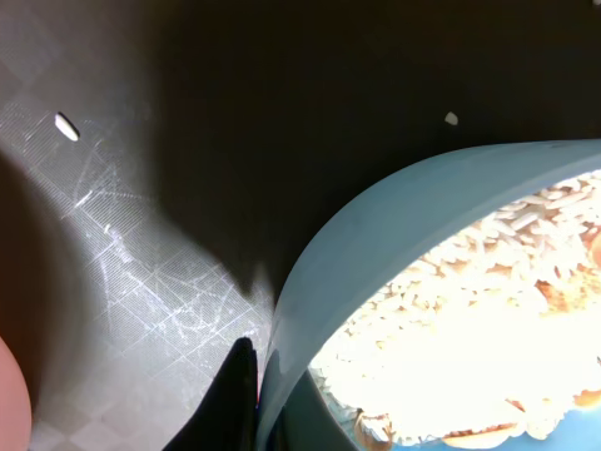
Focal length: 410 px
- extra camera distance the surface at [339, 383] compared to the surface at [282, 88] (centimetres): 2.4
- extra camera distance the surface at [554, 320] compared to the surface at [500, 31] (centimetres): 2.3
- extra camera distance the surface at [599, 228] compared to the surface at [39, 34] (centimetres): 2.5
